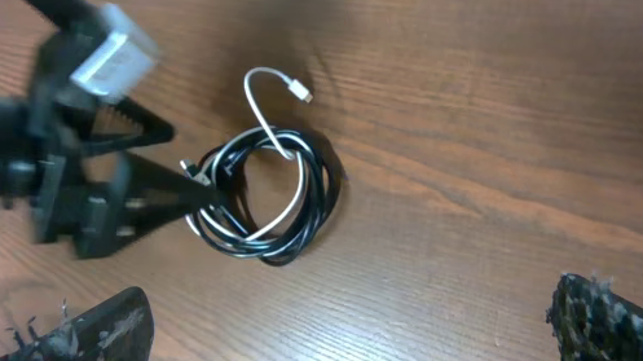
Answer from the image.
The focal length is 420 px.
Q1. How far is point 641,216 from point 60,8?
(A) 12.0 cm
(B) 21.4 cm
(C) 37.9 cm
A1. C

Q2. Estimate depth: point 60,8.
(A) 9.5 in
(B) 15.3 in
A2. A

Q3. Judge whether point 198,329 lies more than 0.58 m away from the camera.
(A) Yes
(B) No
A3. B

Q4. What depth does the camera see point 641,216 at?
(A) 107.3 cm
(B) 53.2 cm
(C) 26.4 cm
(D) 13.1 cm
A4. C

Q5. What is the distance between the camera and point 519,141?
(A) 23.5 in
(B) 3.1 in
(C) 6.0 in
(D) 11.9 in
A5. D

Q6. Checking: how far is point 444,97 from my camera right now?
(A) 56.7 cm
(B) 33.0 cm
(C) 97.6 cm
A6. B

